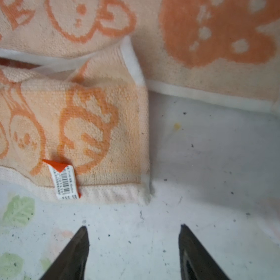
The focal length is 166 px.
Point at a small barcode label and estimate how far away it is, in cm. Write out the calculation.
Position in the image: (65, 182)
Edges: (57, 161), (72, 198)
Span in the image = √((72 - 57)² + (198 - 161)²) = 40 px
Actual span ≈ 3.1 cm
Distance from the camera = focal length × actual span / span in the image = 166 × 3.1 / 40 = 12.9 cm
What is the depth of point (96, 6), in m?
0.103
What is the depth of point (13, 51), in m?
0.128
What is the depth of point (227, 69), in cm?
9.8
